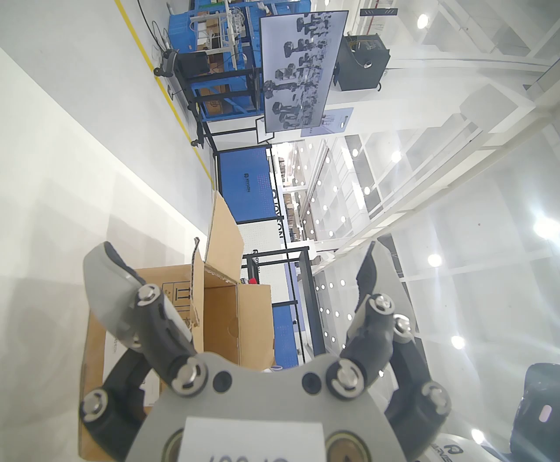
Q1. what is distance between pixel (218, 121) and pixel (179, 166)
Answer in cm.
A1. 163.0cm

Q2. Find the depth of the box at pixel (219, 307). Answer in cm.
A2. 55.6cm

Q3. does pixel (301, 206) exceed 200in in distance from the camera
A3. yep

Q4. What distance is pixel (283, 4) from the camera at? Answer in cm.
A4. 236.0cm

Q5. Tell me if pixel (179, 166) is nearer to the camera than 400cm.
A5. yep

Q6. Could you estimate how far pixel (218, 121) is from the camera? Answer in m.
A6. 3.466m

